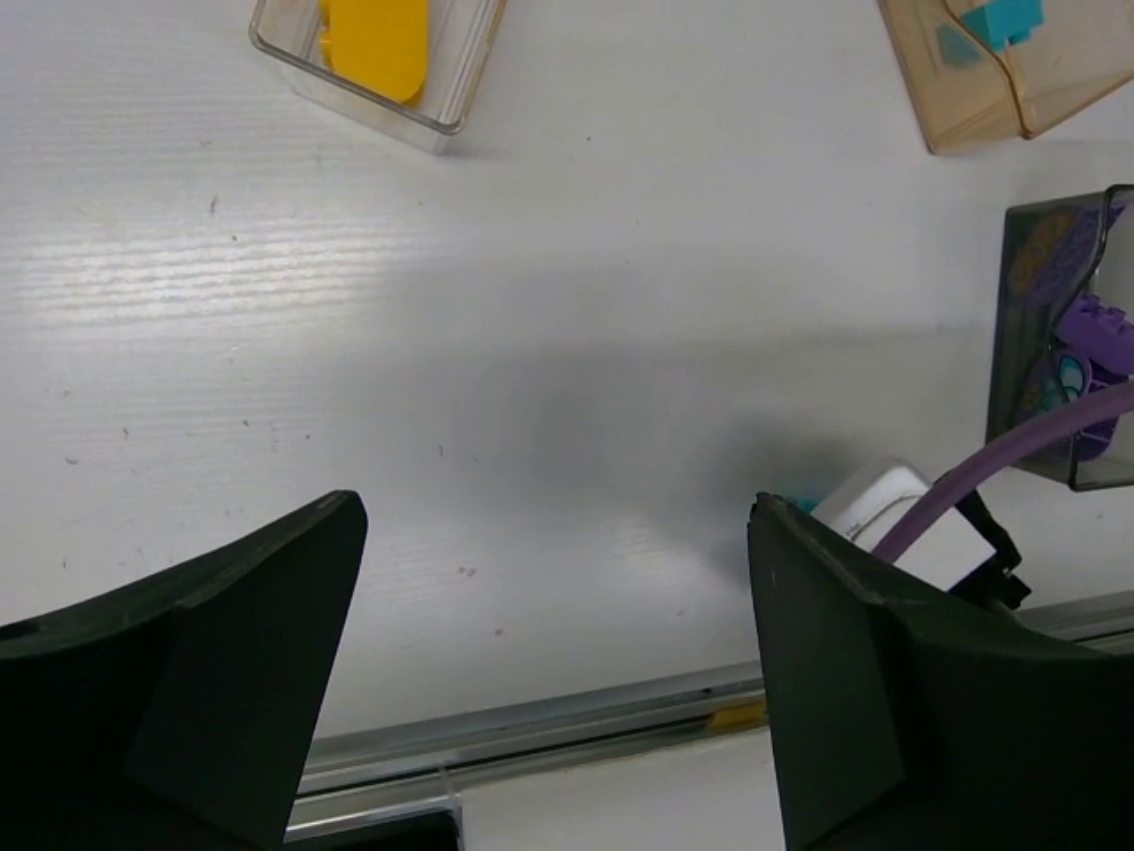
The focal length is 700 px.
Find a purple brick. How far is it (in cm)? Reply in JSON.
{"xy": [1099, 337], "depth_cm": 39.1}
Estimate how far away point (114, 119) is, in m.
0.292
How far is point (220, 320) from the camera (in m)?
0.316
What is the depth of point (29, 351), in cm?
30.0
